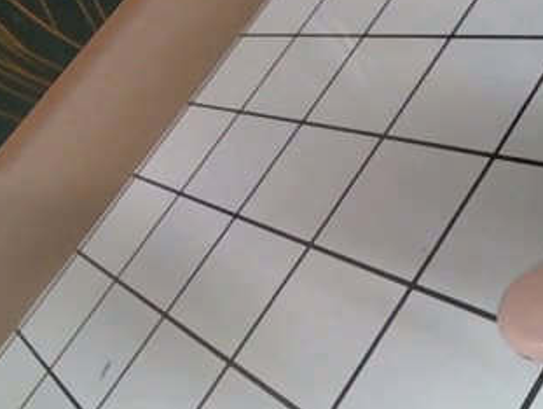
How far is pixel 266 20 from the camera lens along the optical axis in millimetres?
766

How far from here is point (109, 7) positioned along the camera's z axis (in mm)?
759

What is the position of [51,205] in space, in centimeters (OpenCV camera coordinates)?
(-24.5, 0.1, 76.1)

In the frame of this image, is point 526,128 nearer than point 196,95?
Yes

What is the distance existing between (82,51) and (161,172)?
6.72 inches

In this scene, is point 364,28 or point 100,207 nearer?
point 364,28

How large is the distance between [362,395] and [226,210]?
24.0cm

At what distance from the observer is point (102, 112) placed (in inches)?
30.51

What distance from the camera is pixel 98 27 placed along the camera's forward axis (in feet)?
2.478

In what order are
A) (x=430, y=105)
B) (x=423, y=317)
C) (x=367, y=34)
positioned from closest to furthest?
(x=423, y=317) < (x=430, y=105) < (x=367, y=34)

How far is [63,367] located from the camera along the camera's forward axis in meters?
0.603

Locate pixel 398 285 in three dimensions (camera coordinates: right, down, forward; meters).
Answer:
(0.078, 0.050, 0.427)

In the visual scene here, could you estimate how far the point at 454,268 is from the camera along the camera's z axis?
16.09 inches

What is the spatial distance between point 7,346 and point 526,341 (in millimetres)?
535

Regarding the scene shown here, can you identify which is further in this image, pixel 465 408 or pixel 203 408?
pixel 203 408

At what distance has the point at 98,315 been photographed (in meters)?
0.621

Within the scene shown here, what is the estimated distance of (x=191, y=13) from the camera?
32.06 inches

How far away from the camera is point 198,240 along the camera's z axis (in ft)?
1.942

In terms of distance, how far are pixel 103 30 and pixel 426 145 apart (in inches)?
16.91

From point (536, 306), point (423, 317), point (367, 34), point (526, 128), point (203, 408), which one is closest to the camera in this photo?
point (536, 306)

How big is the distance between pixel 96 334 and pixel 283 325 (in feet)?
0.697

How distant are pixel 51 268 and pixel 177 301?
241 millimetres

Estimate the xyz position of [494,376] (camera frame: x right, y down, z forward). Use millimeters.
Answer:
(114, 88, 352)
